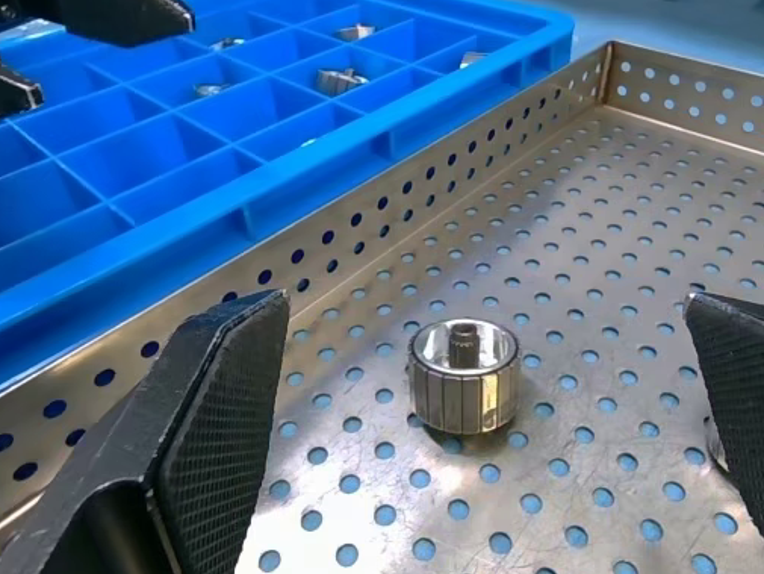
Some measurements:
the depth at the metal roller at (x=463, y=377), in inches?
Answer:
Approx. 6.9 inches
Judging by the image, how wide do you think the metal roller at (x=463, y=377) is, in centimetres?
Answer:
Approx. 3.4 centimetres
